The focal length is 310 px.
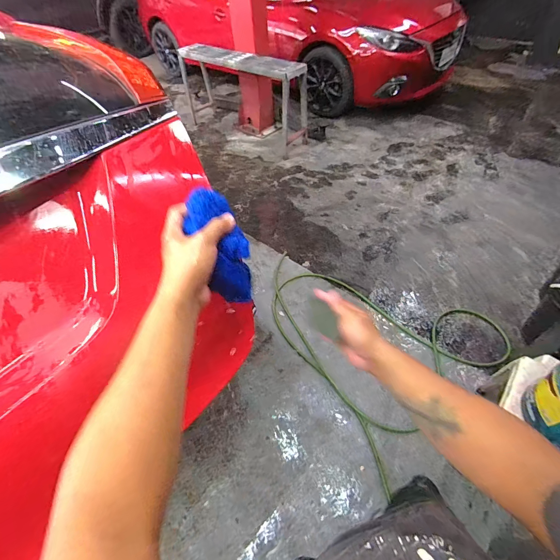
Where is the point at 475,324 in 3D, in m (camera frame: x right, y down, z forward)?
(1.075, 0.246, 1.713)

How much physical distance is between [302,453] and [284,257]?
121.2cm

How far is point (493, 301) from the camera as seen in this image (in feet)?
5.954

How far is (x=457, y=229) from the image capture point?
226.2 cm

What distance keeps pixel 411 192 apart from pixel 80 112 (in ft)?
8.258

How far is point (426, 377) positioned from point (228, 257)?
327 millimetres

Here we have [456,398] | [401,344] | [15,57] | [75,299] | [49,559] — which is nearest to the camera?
[49,559]

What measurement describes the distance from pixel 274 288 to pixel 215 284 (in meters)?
1.604

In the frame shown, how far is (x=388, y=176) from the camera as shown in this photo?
270.3 cm

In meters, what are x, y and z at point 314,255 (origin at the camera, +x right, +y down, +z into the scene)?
(0.243, -0.171, 2.176)

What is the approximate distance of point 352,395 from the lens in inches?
58.19

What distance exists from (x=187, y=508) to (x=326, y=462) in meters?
0.597

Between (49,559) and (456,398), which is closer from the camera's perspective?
(49,559)

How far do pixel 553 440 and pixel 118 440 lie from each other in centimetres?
117.3

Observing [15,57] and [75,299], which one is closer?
[75,299]

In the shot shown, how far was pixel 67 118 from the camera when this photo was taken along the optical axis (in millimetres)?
505

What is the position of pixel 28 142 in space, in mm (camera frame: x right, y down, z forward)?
(-369, -202, 458)

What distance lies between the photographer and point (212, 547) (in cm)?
119.0

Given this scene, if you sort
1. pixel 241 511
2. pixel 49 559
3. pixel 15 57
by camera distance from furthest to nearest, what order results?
pixel 241 511
pixel 15 57
pixel 49 559

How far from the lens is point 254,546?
1201mm

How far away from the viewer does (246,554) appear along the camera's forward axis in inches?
46.69

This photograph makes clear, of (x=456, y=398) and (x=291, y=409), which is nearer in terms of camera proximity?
(x=456, y=398)

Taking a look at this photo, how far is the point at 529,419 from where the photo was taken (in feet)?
3.222
